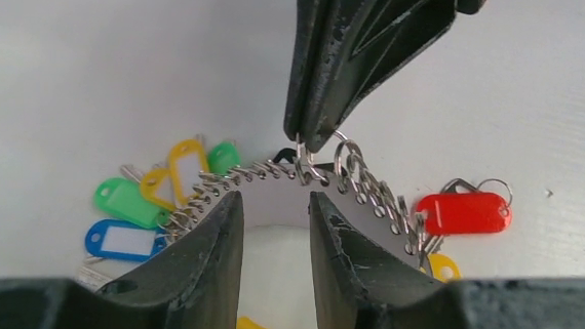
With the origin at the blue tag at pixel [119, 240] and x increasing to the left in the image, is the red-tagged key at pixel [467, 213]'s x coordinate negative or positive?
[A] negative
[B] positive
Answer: [A]
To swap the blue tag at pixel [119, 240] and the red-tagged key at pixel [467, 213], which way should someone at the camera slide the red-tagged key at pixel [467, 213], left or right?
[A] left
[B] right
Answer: [A]
